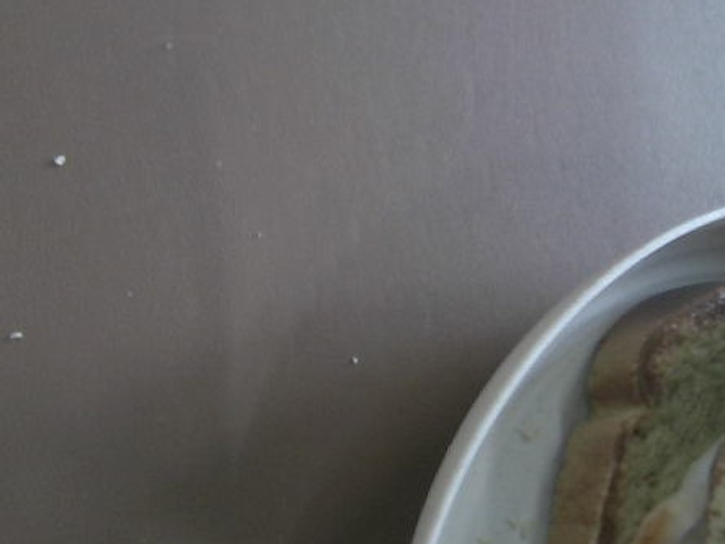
Looking from the camera, how much further away is the surface at (x=595, y=211) than the surface at (x=696, y=273), in cm? Roughly is fine.

5 centimeters

What depth does the camera see the surface at (x=667, y=391) at, in cm? Roughly is fine.

18 centimeters

Please tell me the depth of the surface at (x=346, y=102) as seen from the camera. Measure in cm. Roughly is fine.

23 centimeters

The surface at (x=322, y=123) from the surface at (x=229, y=90), distance, in cm? Roughly is fine.

3 centimeters

How far does the camera sit from the surface at (x=322, y=123), in cm? Roughly is fine.

22 centimeters

Estimate the camera's range to the surface at (x=229, y=90). Measure in cm. Roughly is fine.

21 centimeters

Quick one: depth of the surface at (x=338, y=157), in cm? Roughly is fine.

22 centimeters

Between the surface at (x=346, y=102) and the surface at (x=595, y=211), what's the distance, in cm? Roughly is fine.

9 centimeters

